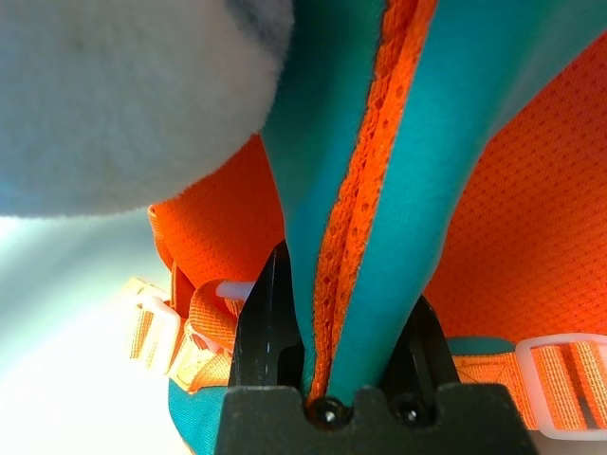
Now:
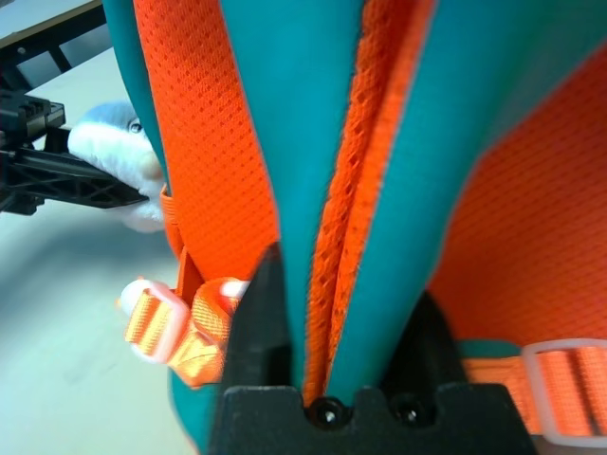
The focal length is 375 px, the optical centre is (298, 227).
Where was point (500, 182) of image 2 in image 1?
[499, 181]
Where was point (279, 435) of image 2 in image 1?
on the gripper
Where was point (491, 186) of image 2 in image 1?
[490, 185]
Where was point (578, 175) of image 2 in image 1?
[576, 174]
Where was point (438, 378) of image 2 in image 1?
on the gripper
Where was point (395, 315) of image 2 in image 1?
on the gripper
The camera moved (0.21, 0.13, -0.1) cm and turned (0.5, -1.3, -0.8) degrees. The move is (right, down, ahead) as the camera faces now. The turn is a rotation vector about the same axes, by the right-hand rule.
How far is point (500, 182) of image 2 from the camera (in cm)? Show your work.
In image 1: (499, 181)
Lens distortion: small
With the camera's turn undone = (499, 181) rotated by (-0.5, 1.3, 0.8) degrees = (510, 187)
Disparity in x = 510 - 500 = 10 px
Pixels from centre = 510 - 298 = 212 px
Depth = (focal length * move right - pixels from centre * move ahead) / disparity = (375 * 0.21 - 212 * (-0.1)) / 10 = (78.75 - (-21.2)) / 10 = 99.95 / 10 = 10.0 cm
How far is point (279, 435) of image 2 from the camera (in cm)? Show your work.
In image 1: it moves with the camera, so can't triangulate
Depth by eye ~ 5.7 cm
